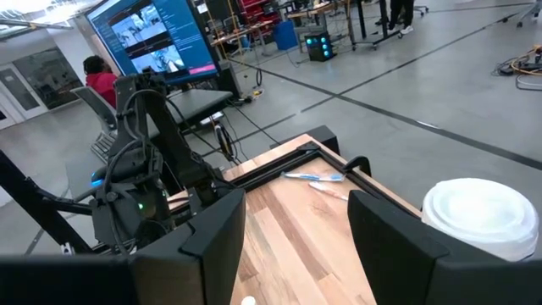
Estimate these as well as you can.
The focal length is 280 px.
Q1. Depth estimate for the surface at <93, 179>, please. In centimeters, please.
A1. About 96.2 cm.

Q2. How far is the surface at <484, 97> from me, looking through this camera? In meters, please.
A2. 2.476 m.

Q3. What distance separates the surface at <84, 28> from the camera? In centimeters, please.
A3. Somewhere near 497.6 cm.

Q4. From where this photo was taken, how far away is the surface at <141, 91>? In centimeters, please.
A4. Roughly 51.7 cm from the viewpoint.

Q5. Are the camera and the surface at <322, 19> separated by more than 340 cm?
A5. yep

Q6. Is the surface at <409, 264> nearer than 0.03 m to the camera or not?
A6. nope

